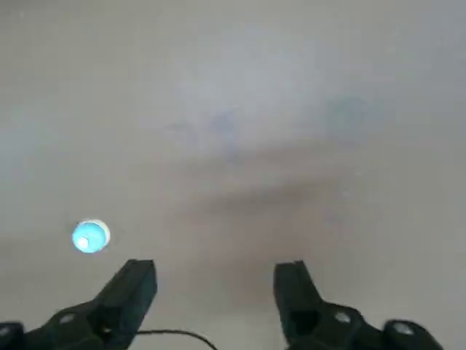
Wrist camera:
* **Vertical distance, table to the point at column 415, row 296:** 0.0 inches
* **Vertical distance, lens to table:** 19.8 inches
